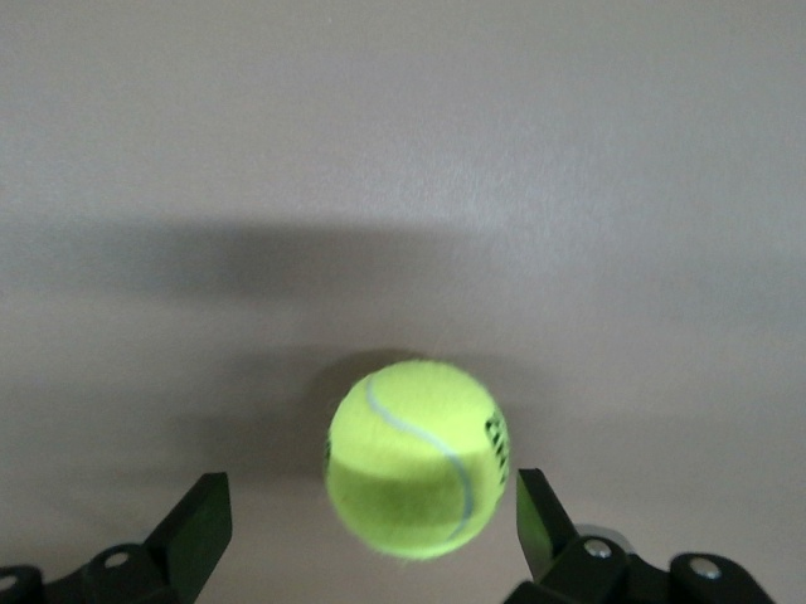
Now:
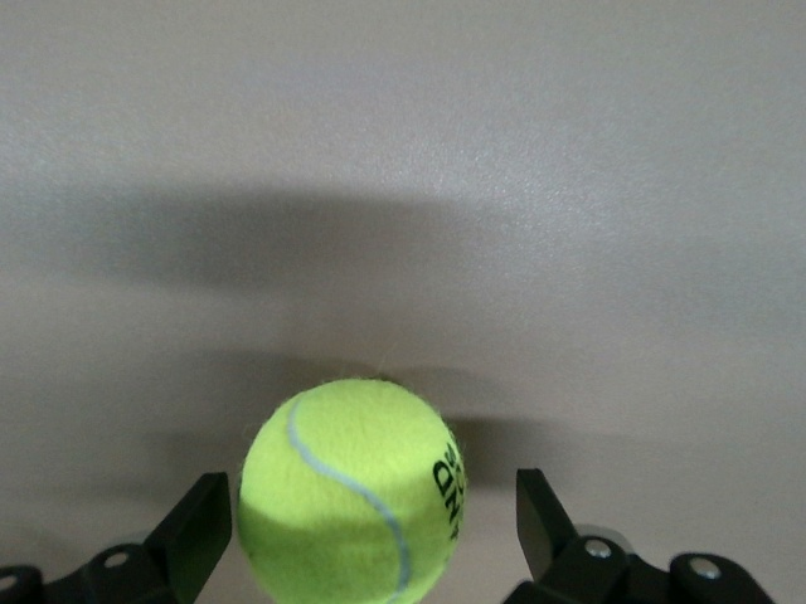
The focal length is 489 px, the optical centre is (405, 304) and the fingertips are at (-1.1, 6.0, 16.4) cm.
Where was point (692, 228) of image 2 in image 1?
[682, 228]
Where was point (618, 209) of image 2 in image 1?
[621, 216]
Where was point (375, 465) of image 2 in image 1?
[441, 421]
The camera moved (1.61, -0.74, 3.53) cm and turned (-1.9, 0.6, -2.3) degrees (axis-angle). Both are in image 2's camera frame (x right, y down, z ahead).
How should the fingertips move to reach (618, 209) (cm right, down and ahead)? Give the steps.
Same point in image 1: (621, 216)
Lens distortion: small
Corrected for the turn = (621, 216) rotated by (1.9, -0.6, 2.3) degrees = (620, 208)
Parallax in x = 620 − 618 = 2 px, too small to triangulate
Depth by eye ≈ 16.4 cm
Right of the camera = (x − centre x) × depth ÷ focal length = (618 − 405) × 16.4 ÷ 489 = 7.1 cm
Down from the camera = (y − centre y) × depth ÷ focal length = (209 − 304) × 16.4 ÷ 489 = -3.2 cm
Offset = (right, down, depth) − fingertips = (7.1, -3.2, 16.4) − (-1.1, 6.0, 16.4) = (8.2, -9.2, 0.0) cm
Is that point where the fingertips would close? no
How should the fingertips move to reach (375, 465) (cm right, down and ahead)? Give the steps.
Same point in image 1: (441, 421)
Lens distortion: small
Corrected for the turn = (441, 421) rotated by (1.9, -0.6, 2.3) degrees = (431, 405)
Parallax in y = 405 − 465 = -60 px
Pixels from centre = 405 − 304 = 101 px
Depth = (focal length × move down − pixels from centre × move ahead) ÷ parallax = (489 × (-0.74) − 101 × 3.53) ÷ (-60) = (-361.86 − 356.53) ÷ (-60) = -718.39 ÷ (-60) = 12.0 cm
Right of the camera = (x − centre x) × depth ÷ focal length = (375 − 405) × 12.0 ÷ 489 = -0.7 cm
Down from the camera = (y − centre y) × depth ÷ focal length = (465 − 304) × 12.0 ÷ 489 = 4.0 cm
Offset = (right, down, depth) − fingertips = (-0.7, 4.0, 12.0) − (-1.1, 6.0, 16.4) = (0.4, -2.0, -4.4) cm
Is that point where the fingertips would close? no
